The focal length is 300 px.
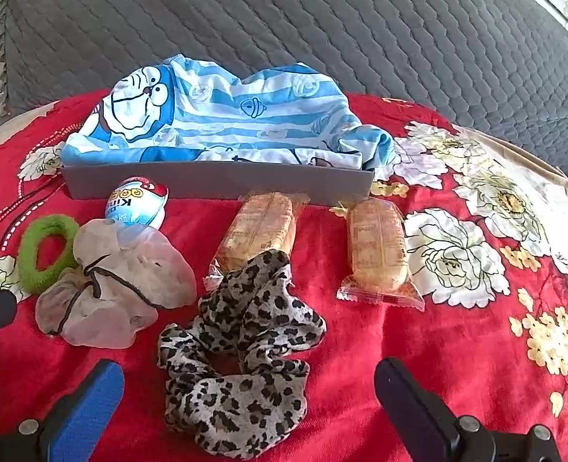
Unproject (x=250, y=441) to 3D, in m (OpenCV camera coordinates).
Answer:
(-0.011, 0.078, 0.093)

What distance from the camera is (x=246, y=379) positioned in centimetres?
11.5

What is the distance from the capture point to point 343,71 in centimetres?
62.4

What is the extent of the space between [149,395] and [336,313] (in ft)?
0.383

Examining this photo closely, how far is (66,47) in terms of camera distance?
499mm

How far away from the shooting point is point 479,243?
231mm

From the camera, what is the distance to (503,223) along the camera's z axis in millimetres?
261

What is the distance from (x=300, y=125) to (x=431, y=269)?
264 millimetres

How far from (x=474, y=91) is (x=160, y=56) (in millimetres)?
786

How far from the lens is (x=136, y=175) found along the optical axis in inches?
9.69

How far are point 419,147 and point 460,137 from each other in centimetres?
12.5

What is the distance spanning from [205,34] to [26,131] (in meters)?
0.421

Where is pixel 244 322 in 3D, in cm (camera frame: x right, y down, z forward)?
(-1.7, 4.1, 13.0)

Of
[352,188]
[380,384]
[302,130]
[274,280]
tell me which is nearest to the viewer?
[380,384]

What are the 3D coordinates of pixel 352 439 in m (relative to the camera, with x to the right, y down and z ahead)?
(0.037, 0.099, 0.119)

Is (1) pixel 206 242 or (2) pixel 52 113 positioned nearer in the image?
(1) pixel 206 242

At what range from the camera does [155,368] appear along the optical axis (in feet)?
0.452

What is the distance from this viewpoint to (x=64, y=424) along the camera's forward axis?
52 mm

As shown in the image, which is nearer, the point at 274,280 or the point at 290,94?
the point at 274,280

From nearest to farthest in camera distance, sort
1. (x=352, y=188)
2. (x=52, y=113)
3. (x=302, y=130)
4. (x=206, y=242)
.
(x=206, y=242) < (x=352, y=188) < (x=302, y=130) < (x=52, y=113)

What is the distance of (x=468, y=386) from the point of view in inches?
5.25

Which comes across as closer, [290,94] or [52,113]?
[290,94]

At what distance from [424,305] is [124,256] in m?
0.187
